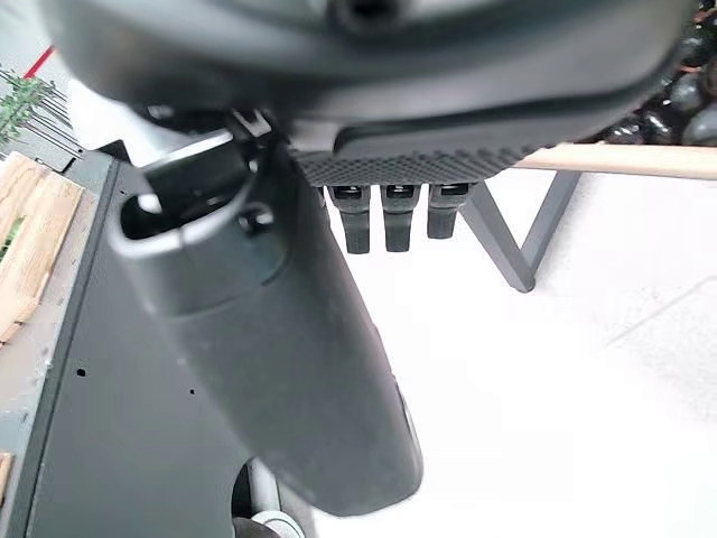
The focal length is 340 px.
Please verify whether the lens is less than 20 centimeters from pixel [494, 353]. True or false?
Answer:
false
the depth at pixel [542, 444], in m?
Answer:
around 0.417 meters
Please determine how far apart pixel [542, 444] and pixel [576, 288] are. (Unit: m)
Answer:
around 0.211 meters
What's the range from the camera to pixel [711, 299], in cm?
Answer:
around 37.7 centimeters
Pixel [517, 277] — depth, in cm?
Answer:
around 48.2 centimeters
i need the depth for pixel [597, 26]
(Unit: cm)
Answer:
around 3.7 centimeters
